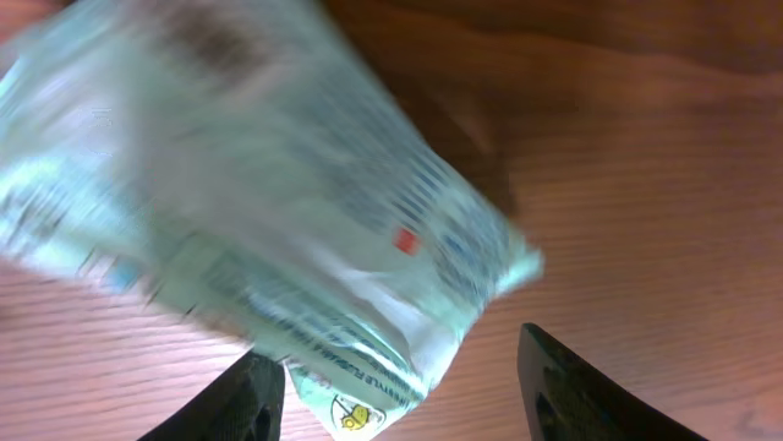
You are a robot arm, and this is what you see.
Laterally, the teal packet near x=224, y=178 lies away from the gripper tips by 1.5 in left.
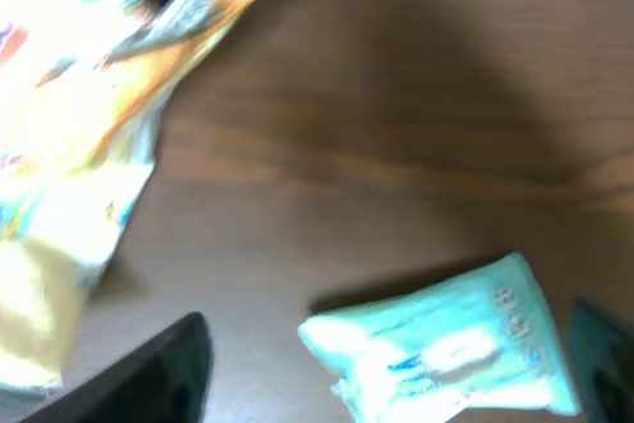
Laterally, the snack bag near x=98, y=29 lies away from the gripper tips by 3.9 in left.
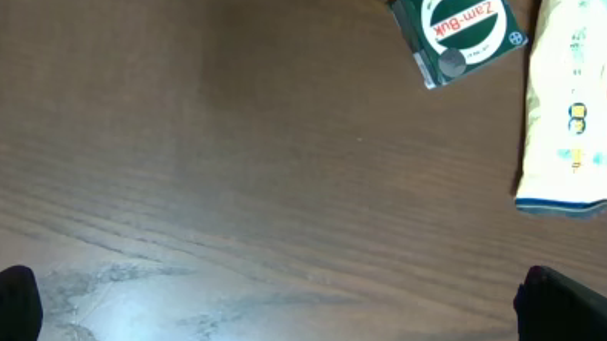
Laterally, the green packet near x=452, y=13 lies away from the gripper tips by 4.3 in right.
